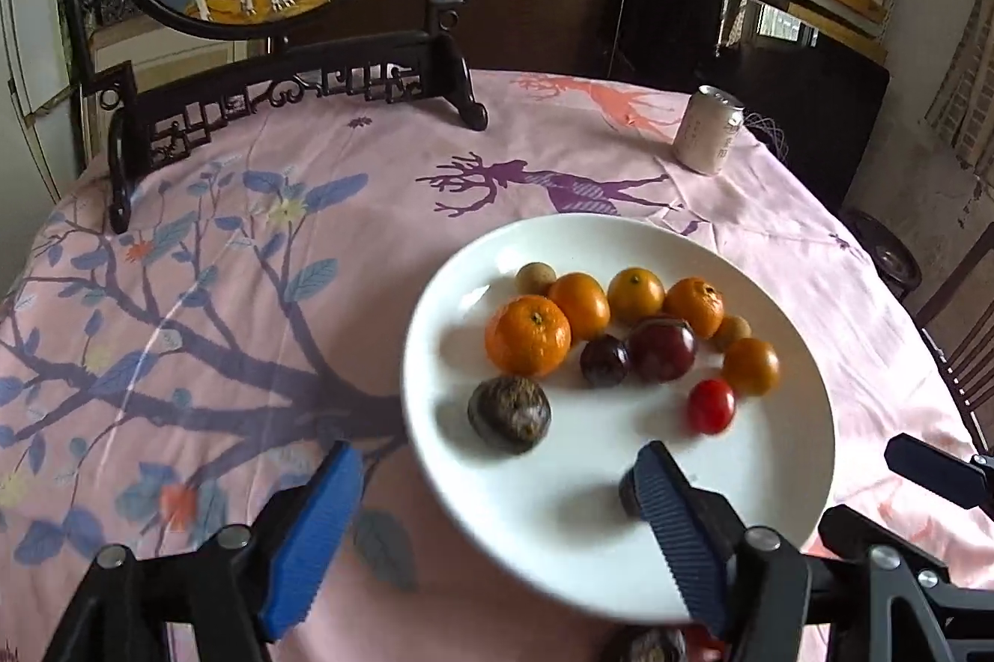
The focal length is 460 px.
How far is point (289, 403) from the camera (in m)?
0.229
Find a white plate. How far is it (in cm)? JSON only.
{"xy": [544, 511], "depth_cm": 20.3}
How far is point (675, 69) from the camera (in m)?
1.007
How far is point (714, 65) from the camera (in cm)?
99.1
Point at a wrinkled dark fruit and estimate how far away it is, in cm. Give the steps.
Position in the image: (506, 410)
Edges: (487, 381), (535, 445)
Apparent size = √((535 − 487)² + (445 − 381)²) = 80 px
True size ≈ 3.8 cm
Depth = focal length × true size ÷ apparent size = 460 × 3.8 ÷ 80 = 21.9 cm
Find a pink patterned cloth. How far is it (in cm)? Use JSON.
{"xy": [169, 372], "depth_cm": 22.9}
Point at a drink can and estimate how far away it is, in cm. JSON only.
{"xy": [711, 122], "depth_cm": 41.5}
